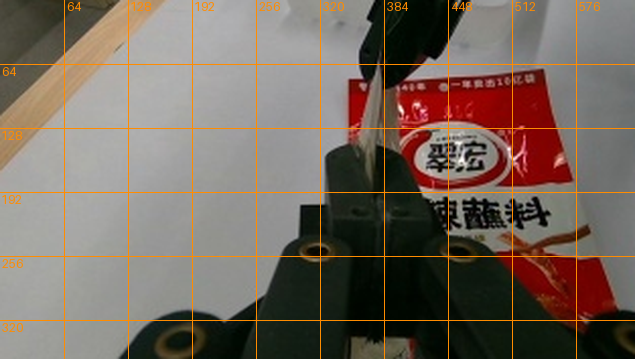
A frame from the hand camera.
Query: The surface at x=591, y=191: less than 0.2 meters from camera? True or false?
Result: false
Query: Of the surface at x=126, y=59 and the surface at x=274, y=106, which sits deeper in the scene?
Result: the surface at x=126, y=59
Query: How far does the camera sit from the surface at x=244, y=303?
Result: around 0.293 meters
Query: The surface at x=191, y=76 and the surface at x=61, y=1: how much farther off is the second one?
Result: around 1.210 meters
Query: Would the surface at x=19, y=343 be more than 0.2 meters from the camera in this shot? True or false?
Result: true
